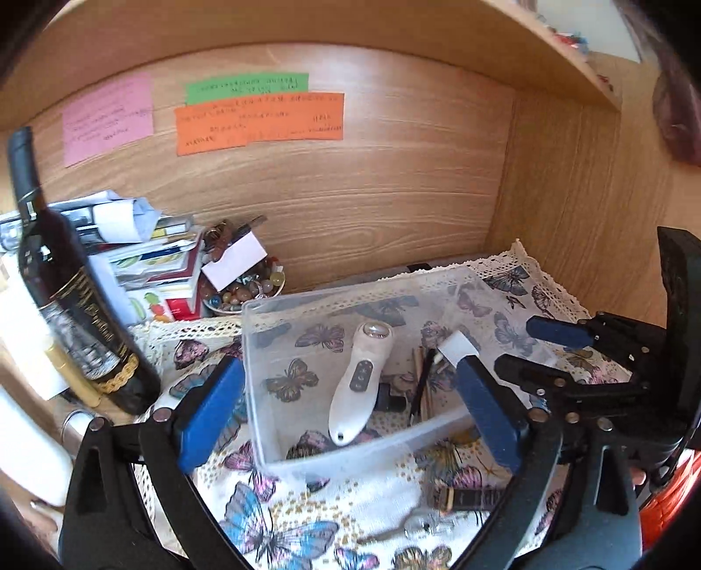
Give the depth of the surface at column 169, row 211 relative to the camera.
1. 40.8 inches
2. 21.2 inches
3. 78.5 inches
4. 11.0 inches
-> 4.
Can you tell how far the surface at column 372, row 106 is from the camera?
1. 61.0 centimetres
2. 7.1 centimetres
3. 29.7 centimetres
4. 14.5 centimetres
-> 3.
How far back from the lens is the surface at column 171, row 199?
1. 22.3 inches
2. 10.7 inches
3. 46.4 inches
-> 2.
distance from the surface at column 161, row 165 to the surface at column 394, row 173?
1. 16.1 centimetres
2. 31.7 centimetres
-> 2.
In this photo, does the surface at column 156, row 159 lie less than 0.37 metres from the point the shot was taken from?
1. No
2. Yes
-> 2.
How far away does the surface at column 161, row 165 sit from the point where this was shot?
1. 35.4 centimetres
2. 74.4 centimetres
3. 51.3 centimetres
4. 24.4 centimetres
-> 4.
